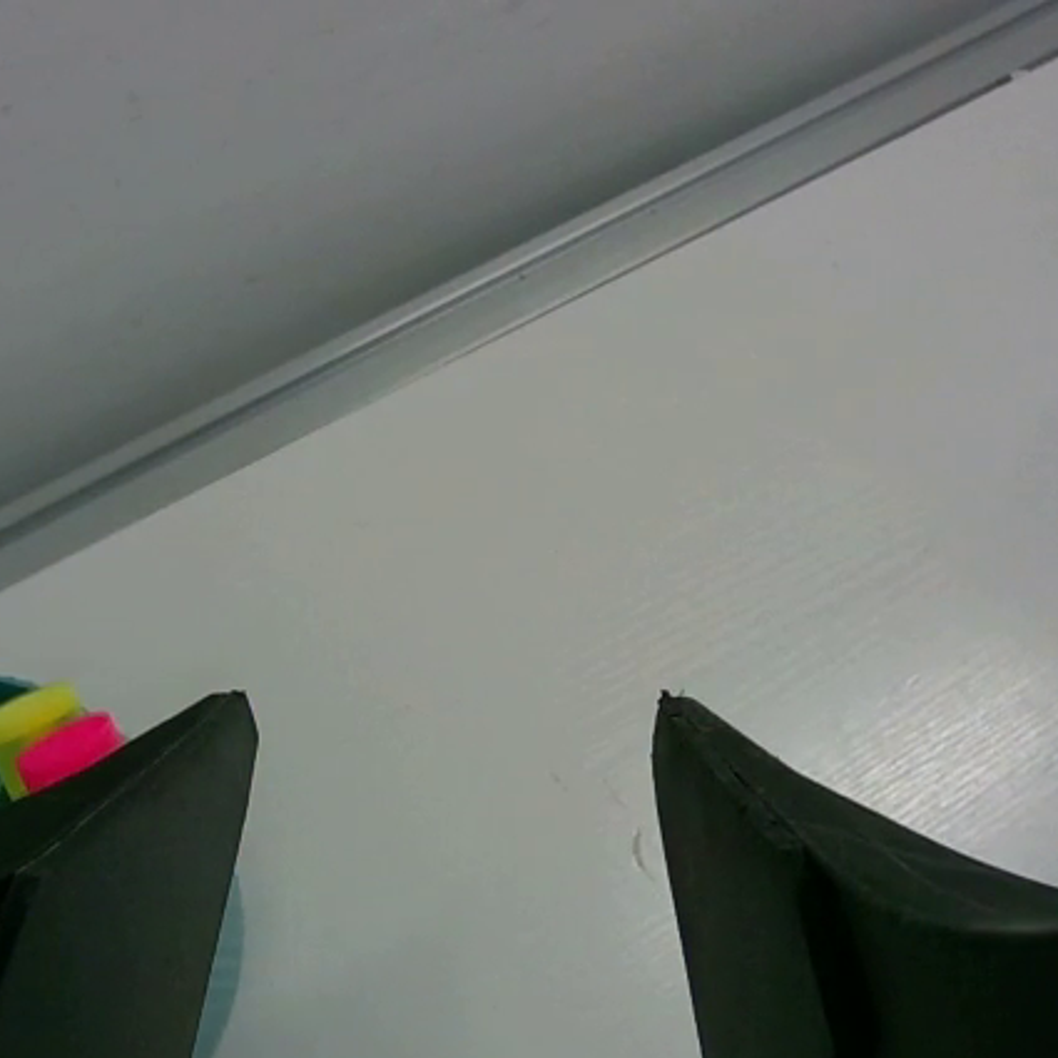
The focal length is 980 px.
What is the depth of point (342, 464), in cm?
41.4
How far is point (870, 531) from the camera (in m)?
0.39
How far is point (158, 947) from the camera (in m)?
0.11
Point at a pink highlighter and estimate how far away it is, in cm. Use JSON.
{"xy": [93, 735], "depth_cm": 25.5}
